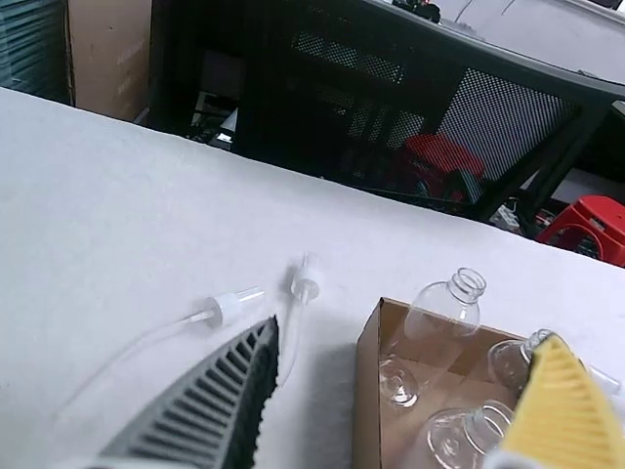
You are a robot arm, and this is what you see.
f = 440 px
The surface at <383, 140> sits 0.63 metres from the camera.
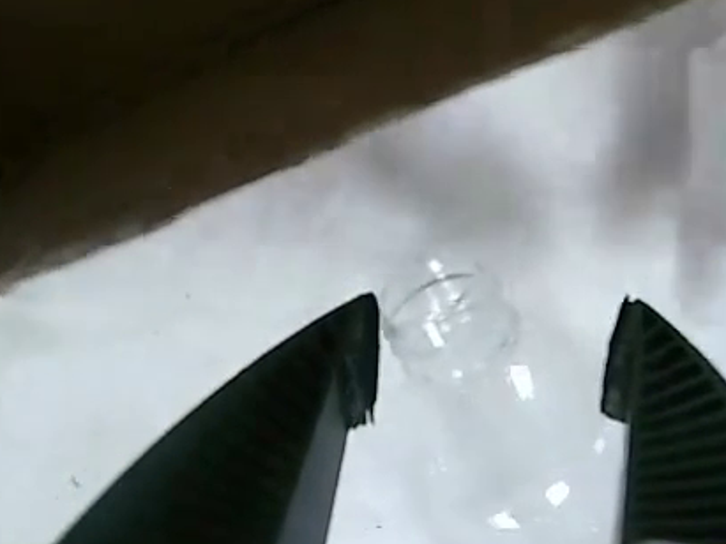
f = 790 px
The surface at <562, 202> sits 0.14 metres from the camera.
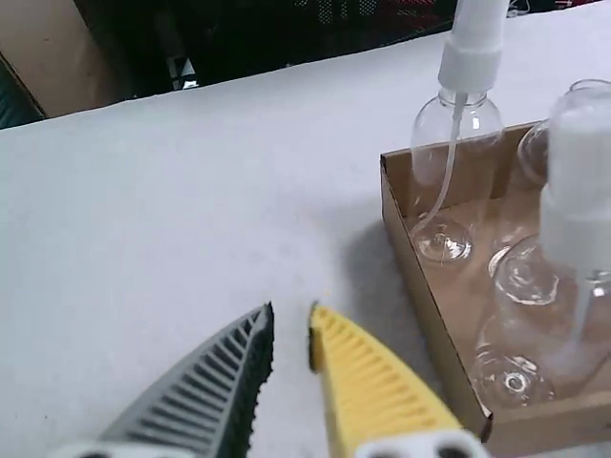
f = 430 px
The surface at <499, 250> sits 0.26 metres from the camera.
